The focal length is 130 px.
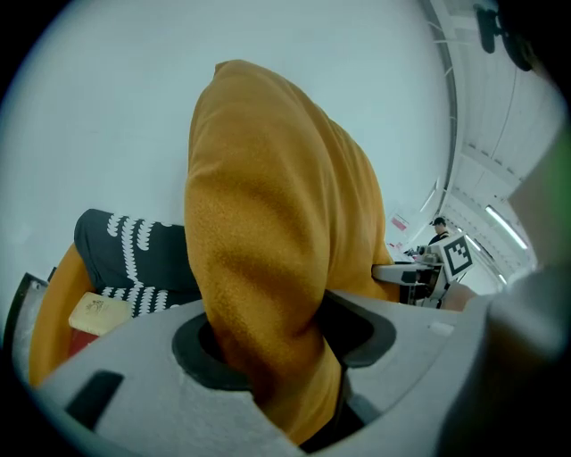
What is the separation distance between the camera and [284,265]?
0.073m

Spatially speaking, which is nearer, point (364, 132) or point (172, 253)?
point (172, 253)

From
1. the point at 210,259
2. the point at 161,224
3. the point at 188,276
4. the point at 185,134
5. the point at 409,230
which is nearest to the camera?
the point at 210,259

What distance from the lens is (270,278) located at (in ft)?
0.231

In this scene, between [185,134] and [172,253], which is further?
[172,253]

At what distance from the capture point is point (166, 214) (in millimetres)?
404

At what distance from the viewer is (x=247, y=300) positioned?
6.3 cm

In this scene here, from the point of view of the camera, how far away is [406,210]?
1.094 metres

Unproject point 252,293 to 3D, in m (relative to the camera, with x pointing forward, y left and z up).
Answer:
(0.066, 0.018, -0.035)

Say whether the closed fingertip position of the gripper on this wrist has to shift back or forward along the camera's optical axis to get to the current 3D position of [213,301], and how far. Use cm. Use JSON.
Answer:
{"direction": "back", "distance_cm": 5.1}

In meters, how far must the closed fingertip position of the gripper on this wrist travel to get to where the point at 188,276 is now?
0.588

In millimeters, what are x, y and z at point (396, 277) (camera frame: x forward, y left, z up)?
(171, -175, -79)

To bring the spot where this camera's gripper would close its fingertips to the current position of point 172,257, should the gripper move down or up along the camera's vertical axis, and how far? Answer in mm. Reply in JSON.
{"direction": "down", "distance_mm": 64}

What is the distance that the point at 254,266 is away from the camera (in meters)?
0.068

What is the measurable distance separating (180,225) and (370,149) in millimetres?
990

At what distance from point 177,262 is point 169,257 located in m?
0.036

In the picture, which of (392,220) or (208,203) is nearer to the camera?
(208,203)

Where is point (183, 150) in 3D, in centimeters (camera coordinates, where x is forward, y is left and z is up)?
(32.2, 31.7, 23.8)

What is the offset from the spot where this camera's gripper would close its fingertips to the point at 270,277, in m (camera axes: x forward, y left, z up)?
(-0.039, 0.016, 0.026)

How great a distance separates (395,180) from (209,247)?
1.323m

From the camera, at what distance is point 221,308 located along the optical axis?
0.058 meters

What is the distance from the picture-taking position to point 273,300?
72 mm

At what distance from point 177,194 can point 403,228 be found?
1754mm

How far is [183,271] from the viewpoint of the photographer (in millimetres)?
465

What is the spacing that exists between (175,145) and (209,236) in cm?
45.8

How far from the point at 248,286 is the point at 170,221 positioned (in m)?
0.561

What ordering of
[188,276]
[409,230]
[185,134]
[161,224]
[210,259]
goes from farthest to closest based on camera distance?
[409,230], [188,276], [161,224], [185,134], [210,259]
